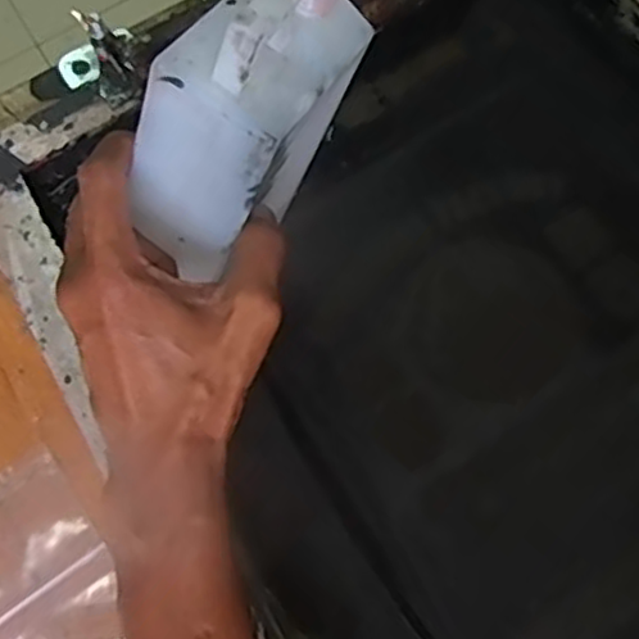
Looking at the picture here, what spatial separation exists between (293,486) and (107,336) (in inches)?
7.26

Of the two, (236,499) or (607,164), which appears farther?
(607,164)

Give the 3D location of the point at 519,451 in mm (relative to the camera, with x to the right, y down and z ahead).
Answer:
(114, 73, 506)

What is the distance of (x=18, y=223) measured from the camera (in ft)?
1.63

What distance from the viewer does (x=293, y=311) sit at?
1.694ft

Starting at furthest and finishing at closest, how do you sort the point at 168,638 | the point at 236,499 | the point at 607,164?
the point at 607,164, the point at 236,499, the point at 168,638

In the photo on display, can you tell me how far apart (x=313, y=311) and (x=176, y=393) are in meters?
0.19

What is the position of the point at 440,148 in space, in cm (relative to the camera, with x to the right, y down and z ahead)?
(8.1, -11.6, 55.8)

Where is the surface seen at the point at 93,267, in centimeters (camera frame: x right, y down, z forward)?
(-9.2, -2.1, 33.5)

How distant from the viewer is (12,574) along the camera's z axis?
19.55 inches

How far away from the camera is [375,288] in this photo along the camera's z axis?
1.736ft

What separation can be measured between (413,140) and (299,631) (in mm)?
306

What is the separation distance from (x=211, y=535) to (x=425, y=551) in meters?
0.18

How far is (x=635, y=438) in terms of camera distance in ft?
1.68

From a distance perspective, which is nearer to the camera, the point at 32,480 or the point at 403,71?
the point at 32,480

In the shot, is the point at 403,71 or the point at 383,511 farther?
the point at 403,71

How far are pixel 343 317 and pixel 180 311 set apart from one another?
193mm

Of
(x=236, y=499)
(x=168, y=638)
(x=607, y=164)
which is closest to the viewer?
(x=168, y=638)

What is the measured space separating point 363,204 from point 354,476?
0.17 m

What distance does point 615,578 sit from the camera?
490 mm

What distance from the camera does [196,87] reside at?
313 millimetres

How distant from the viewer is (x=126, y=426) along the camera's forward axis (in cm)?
34.5

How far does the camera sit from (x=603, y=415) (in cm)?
51.5
